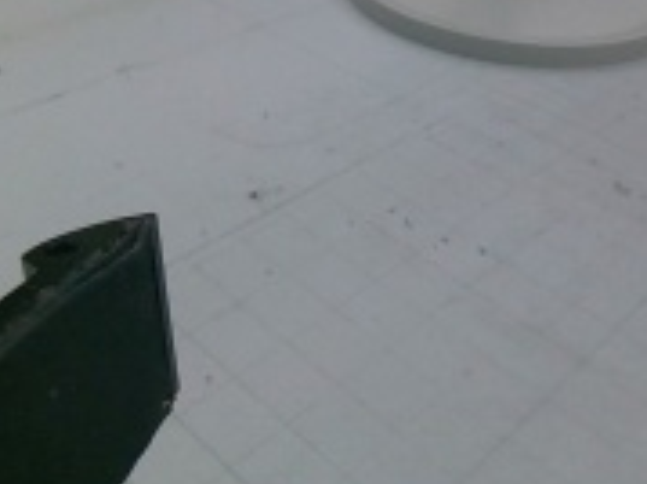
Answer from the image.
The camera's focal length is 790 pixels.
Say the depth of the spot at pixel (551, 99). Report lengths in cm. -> 36.1
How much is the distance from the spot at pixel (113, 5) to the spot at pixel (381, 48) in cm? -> 14.6
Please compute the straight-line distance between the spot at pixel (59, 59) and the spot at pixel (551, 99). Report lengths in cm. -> 23.1
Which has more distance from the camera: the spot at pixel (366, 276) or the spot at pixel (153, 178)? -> spot at pixel (153, 178)
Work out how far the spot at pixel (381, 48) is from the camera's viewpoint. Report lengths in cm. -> 40.1
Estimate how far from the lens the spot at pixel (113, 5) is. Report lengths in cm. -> 43.8
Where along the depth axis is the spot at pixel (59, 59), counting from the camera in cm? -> 39.0
